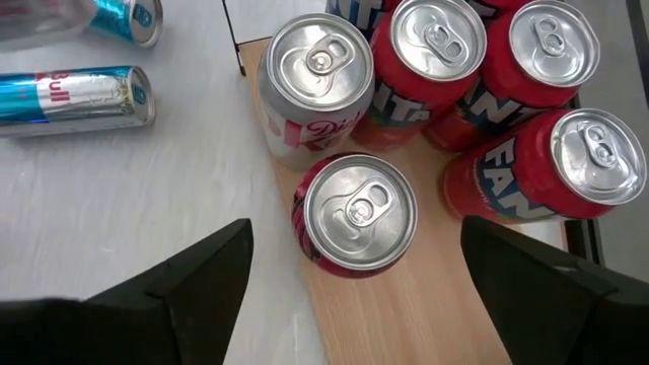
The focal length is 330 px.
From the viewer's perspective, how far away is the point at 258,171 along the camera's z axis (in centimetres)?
32.0

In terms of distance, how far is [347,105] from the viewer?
0.162 meters

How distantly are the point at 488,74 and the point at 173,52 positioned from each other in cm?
29.5

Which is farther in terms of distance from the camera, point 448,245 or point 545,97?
point 448,245

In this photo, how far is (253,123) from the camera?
32.8 centimetres

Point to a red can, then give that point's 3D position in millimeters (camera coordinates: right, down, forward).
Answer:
[354,215], at (15, 15, 153)

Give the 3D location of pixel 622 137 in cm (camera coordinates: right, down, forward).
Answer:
(16.2, -2.4, 17.6)

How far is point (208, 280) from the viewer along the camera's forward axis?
0.072 metres

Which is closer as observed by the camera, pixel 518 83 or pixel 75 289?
pixel 518 83

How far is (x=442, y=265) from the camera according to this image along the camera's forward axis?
0.278 m

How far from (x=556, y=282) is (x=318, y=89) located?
0.415 ft

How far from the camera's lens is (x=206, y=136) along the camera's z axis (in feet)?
1.053

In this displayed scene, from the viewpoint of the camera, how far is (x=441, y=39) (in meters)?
0.176

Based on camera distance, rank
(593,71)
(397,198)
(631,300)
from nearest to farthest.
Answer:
(631,300) → (397,198) → (593,71)

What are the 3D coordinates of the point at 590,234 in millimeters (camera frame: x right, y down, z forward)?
(277, 54, 335)

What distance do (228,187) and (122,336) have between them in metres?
0.276

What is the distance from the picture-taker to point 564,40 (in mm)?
183

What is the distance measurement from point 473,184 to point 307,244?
141 mm
